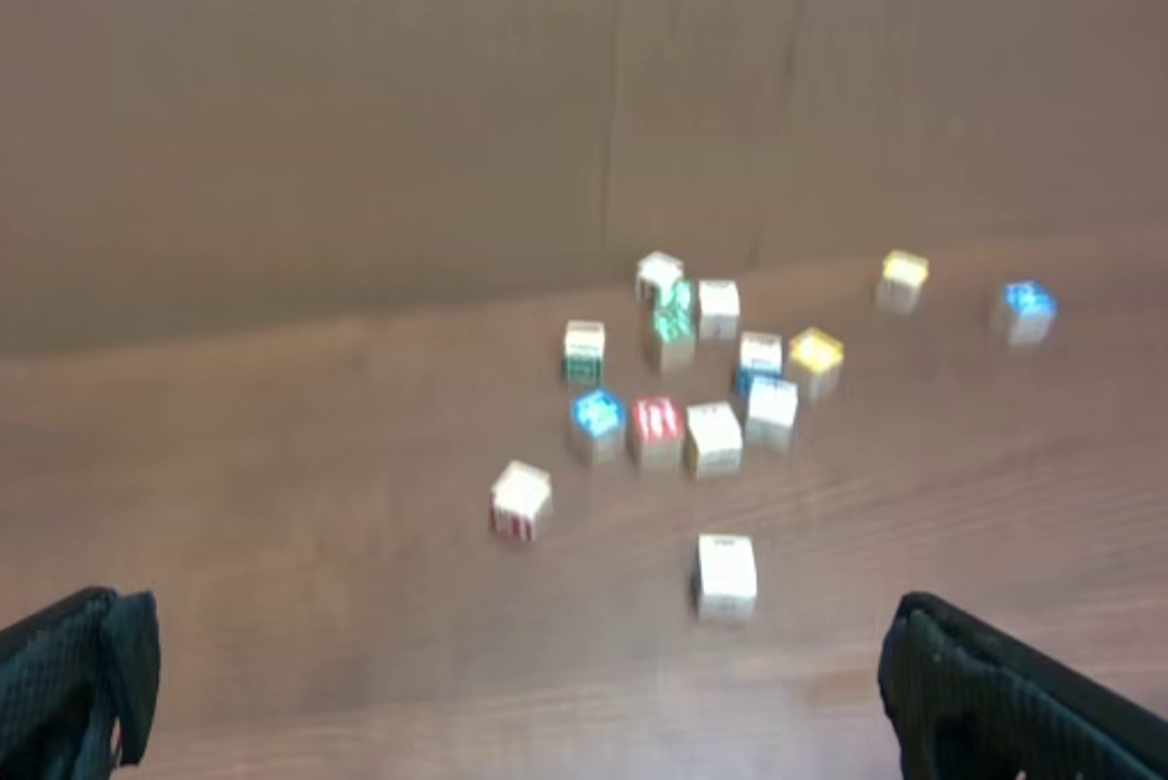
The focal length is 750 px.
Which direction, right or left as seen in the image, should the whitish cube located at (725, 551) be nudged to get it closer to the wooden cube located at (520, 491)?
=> left
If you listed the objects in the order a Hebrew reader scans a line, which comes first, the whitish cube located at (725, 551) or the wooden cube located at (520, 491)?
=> the whitish cube
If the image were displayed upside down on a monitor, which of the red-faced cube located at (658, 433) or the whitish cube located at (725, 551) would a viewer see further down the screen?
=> the red-faced cube
